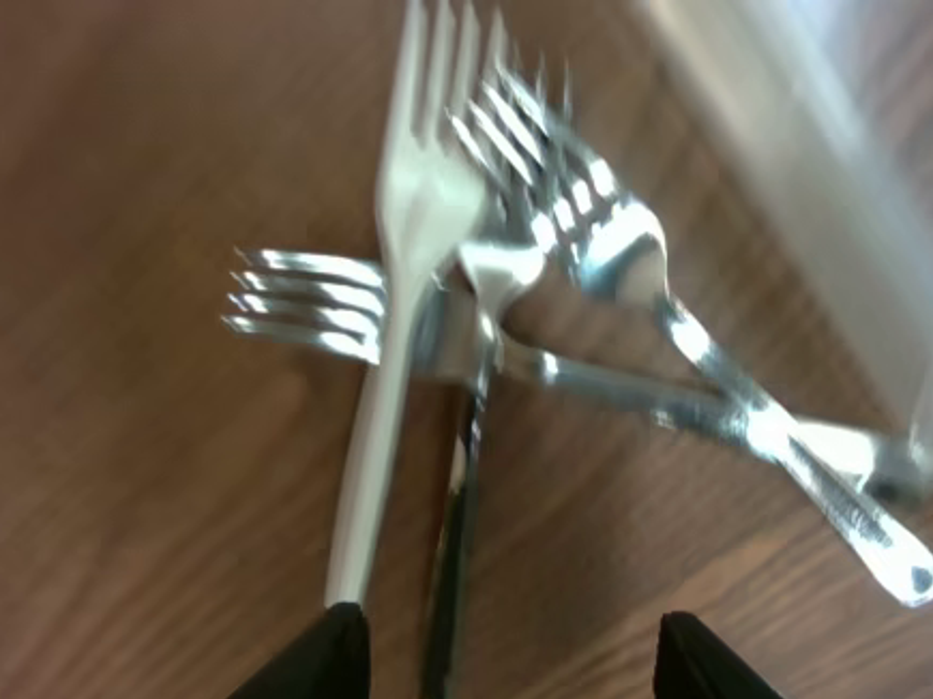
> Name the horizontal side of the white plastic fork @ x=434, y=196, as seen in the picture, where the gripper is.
right
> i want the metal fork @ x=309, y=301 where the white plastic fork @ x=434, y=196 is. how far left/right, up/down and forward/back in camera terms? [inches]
right: 1.4 inches; up: 1.0 inches; back: 0.4 inches
